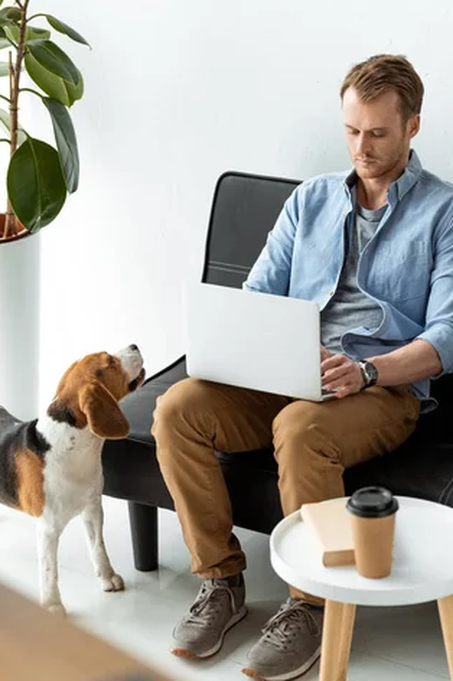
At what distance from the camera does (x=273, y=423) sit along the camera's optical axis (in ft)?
8.10

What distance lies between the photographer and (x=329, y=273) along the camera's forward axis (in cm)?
268

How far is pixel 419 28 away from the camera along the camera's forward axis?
9.30ft

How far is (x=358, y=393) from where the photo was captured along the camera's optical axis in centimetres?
249

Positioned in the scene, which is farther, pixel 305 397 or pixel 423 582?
pixel 305 397

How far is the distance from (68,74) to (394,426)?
1.25 metres

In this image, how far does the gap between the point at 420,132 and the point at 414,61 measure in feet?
0.54

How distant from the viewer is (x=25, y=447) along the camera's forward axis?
2.59 meters

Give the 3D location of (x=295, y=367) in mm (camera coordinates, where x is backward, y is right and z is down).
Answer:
(-2367, 132, 51)

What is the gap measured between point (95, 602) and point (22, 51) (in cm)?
137

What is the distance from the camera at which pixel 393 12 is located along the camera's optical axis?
9.39 feet

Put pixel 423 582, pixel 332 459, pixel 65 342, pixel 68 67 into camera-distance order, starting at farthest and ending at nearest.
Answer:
pixel 65 342, pixel 68 67, pixel 332 459, pixel 423 582

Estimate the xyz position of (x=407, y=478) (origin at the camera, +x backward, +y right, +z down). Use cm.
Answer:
(-238, 35, 27)

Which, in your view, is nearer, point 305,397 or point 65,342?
point 305,397

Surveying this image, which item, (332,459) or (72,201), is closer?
(332,459)

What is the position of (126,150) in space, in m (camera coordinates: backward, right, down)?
(-3.43, -0.28, -0.53)

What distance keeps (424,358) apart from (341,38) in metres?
0.91

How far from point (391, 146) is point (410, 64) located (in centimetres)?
19

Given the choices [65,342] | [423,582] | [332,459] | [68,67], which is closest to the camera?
[423,582]

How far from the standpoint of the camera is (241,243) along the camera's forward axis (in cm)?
298

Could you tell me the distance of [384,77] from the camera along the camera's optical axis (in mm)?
2552

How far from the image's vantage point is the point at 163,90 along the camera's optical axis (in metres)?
3.30

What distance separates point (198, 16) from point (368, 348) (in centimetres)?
110
